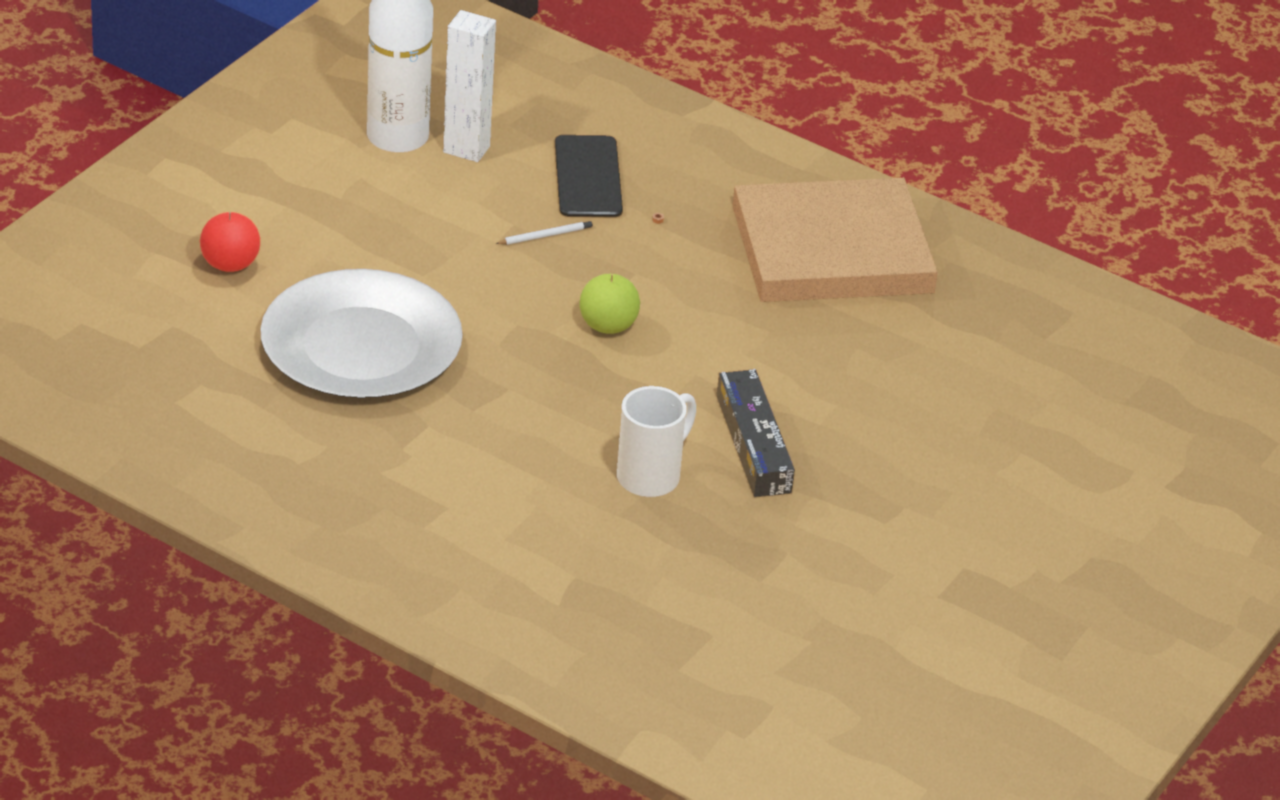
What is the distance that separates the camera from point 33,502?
5.071 m

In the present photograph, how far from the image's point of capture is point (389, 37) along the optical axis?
437.6 cm

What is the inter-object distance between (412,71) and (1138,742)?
125.5 cm

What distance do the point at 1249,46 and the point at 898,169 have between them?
2.392 feet

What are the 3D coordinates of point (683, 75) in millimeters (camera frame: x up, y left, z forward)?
(528, -71, 5951)

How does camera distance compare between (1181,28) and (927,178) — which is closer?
(927,178)

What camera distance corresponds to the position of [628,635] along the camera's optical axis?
3.861m

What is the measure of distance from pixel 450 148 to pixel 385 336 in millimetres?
367

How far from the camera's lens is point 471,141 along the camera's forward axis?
4461 mm

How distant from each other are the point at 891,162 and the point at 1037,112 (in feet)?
0.959

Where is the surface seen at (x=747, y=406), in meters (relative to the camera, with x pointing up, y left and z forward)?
(-0.007, -0.121, 4.102)

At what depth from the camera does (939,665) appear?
385.7 centimetres

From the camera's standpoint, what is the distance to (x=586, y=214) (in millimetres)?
4404

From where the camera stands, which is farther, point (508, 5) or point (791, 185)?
point (508, 5)

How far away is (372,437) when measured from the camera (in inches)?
160.48

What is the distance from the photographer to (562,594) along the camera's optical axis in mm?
3903

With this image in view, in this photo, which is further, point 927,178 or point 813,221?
point 927,178

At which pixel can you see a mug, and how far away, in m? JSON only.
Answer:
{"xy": [653, 439], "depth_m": 3.977}
